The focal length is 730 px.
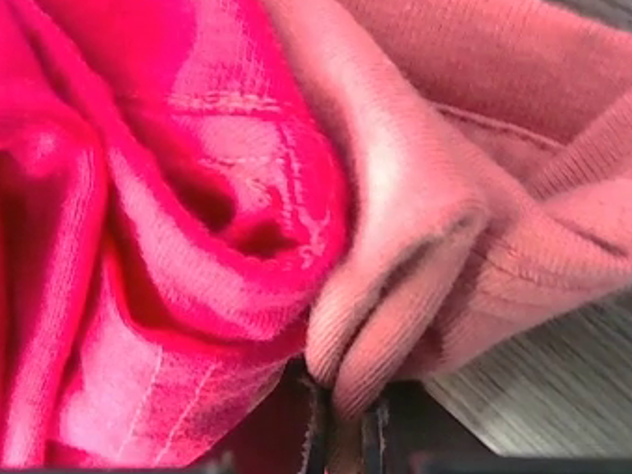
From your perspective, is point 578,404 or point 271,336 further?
point 578,404

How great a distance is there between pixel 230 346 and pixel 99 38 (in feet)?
0.136

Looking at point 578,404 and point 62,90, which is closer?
point 62,90

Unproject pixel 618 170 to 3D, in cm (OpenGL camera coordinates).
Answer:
(3.7, 0.8, -8.8)

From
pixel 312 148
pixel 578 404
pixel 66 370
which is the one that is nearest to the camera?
pixel 312 148

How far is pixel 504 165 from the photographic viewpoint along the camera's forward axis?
9.7cm

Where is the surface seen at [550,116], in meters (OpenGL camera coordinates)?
(0.031, 0.016, -0.094)

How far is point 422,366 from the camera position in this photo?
9.8 cm

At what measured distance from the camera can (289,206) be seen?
0.081m

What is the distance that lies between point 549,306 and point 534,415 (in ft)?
0.179

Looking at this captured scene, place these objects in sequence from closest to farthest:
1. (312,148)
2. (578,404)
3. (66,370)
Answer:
(312,148)
(66,370)
(578,404)

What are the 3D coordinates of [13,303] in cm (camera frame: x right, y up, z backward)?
(-4.0, -0.9, -10.0)

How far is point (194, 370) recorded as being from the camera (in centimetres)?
9.2

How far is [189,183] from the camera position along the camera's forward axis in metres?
0.088

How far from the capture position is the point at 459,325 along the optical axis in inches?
3.64

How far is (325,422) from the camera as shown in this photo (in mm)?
98

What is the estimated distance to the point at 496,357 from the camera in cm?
13.9

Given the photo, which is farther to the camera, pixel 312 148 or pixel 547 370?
pixel 547 370

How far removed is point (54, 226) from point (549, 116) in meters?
0.064

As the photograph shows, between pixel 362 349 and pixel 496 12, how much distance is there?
0.149 feet

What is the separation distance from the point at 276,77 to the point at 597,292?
4.5 cm

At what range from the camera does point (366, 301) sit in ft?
0.277
